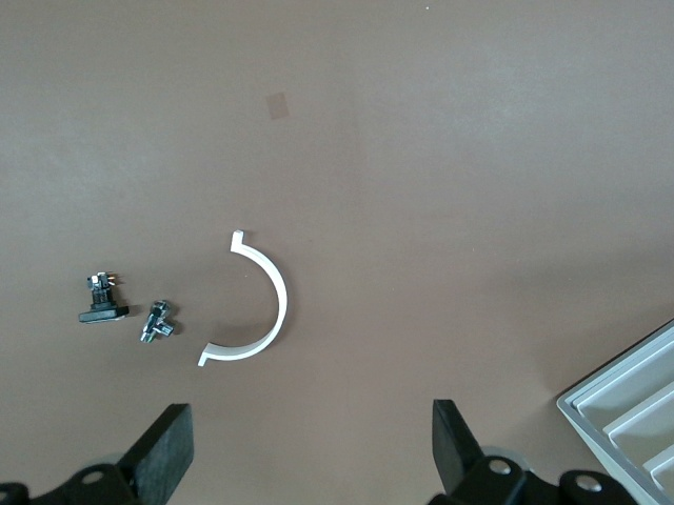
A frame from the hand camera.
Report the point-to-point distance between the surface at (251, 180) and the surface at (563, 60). My estimate is 16.4 inches.
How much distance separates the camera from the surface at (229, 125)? The depth is 20.2 inches.
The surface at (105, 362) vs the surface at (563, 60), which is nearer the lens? The surface at (563, 60) is closer to the camera.
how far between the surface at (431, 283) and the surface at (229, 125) It's about 13.2 inches.
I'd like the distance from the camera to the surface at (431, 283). 21.8 inches, roughly.
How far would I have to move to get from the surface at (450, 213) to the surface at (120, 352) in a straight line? 19.5 inches
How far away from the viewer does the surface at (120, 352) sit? Its depth is about 22.5 inches.
